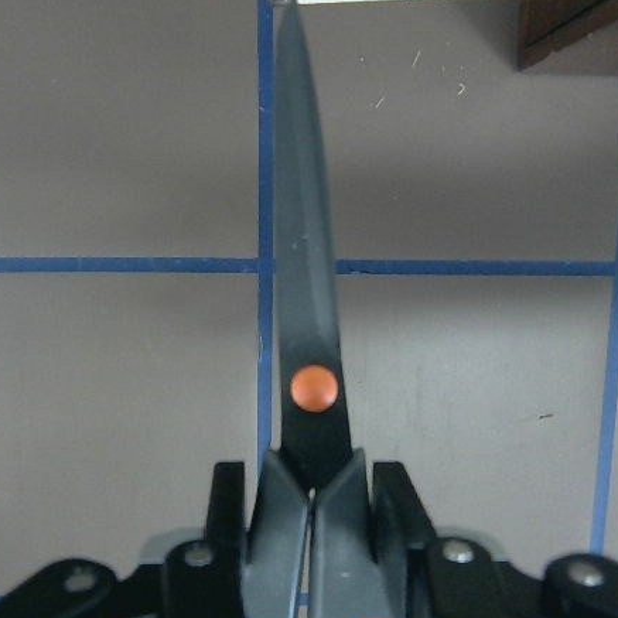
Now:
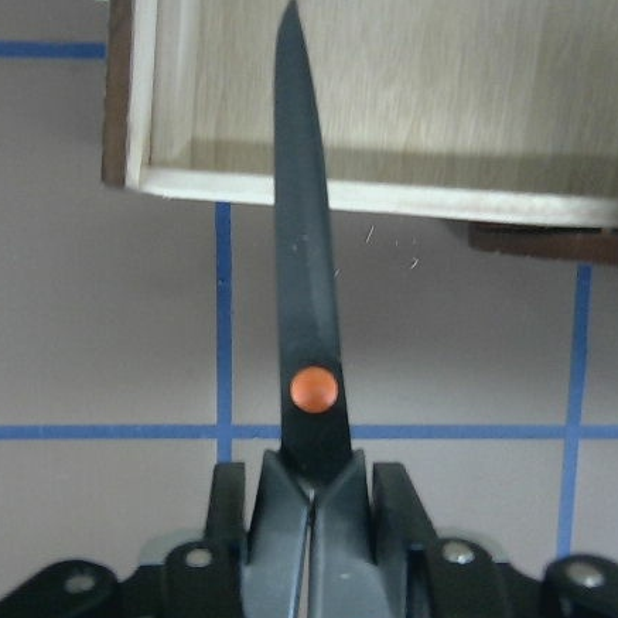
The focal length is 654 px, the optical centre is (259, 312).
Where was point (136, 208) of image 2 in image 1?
[178, 30]
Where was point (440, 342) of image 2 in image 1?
[487, 174]
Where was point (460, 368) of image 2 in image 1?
[507, 201]
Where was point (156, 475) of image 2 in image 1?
[195, 310]
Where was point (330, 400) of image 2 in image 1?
moved
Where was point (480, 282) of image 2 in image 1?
[528, 110]
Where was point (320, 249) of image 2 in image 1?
moved
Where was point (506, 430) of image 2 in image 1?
[553, 267]
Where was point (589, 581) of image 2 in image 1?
on the gripper
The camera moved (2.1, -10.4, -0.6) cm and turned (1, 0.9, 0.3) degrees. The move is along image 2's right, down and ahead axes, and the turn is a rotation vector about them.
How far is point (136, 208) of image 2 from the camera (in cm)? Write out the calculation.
Match in image 1: (178, 30)
Lens distortion: small
Without the rotation = (178, 30) rotated by (-1, -0.9, -0.3) degrees = (167, 43)
Shift in y = 43 − 208 = -165 px
Pixels from centre = 43 − 312 = -269 px
Depth = (focal length × move down − pixels from centre × move ahead) / shift = (654 × (-10.4) − (-269) × (-0.6)) / (-165) = (-6801.6 − 161.4) / (-165) = -6963 / (-165) = 42.2 cm
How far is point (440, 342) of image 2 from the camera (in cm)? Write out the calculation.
Match in image 1: (487, 174)
Lens distortion: small
Without the rotation = (487, 174) rotated by (-1, -0.9, -0.3) degrees = (474, 185)
Shift in y = 185 − 342 = -157 px
Pixels from centre = 185 − 312 = -127 px
Depth = (focal length × move down − pixels from centre × move ahead) / shift = (654 × (-10.4) − (-127) × (-0.6)) / (-157) = (-6801.6 − 76.2) / (-157) = -6877.8 / (-157) = 43.8 cm
